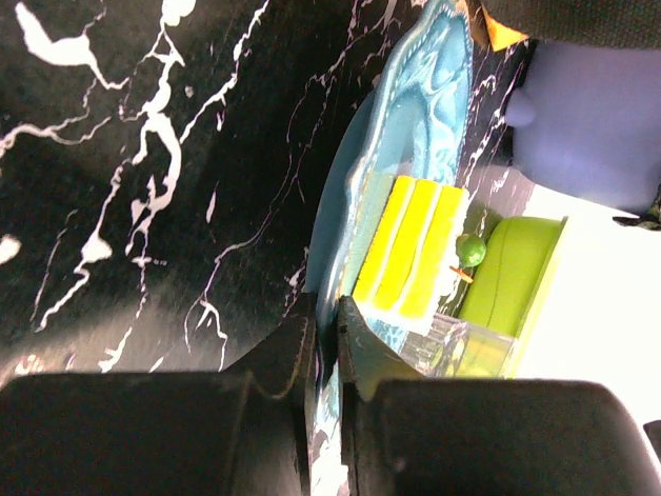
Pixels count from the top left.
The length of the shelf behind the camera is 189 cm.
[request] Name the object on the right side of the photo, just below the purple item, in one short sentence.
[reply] It is a bright green container with an open side.
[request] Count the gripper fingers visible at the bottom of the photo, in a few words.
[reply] Two fingers.
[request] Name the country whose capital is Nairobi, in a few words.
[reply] Kenya
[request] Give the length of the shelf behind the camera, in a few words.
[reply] 189 cm
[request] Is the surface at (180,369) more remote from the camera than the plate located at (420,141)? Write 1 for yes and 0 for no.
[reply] 0
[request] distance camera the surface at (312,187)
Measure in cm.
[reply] 18.4 centimeters.
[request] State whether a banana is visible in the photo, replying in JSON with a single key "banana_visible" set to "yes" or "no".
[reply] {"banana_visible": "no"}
